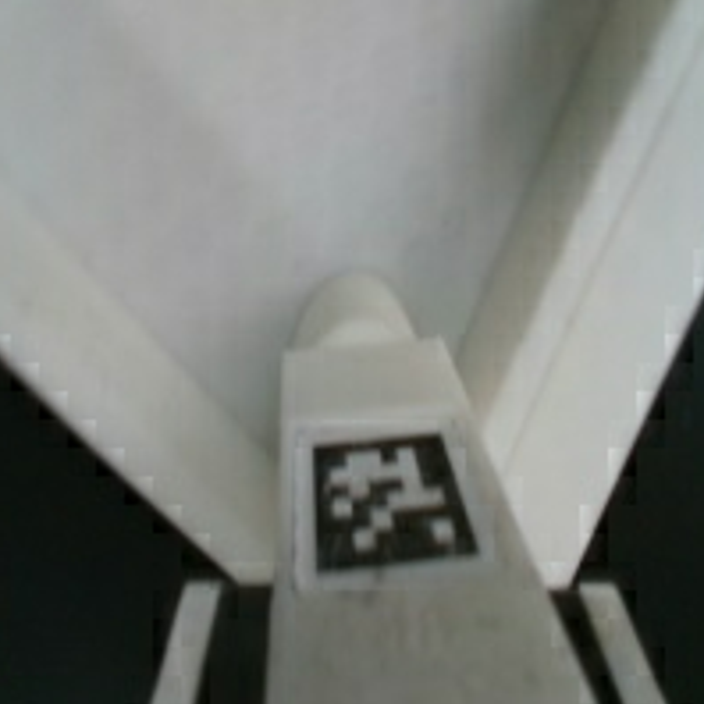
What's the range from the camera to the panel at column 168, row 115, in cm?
12.5 centimeters from the camera.
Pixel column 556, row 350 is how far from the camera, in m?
Close to 0.113 meters.
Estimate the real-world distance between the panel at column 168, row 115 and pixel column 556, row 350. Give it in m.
Best guess: 0.088 meters.
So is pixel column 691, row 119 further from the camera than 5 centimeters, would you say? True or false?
true
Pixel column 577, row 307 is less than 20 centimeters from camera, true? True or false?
true
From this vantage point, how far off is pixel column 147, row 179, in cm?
The camera is 12.7 centimeters from pixel column 147, row 179.
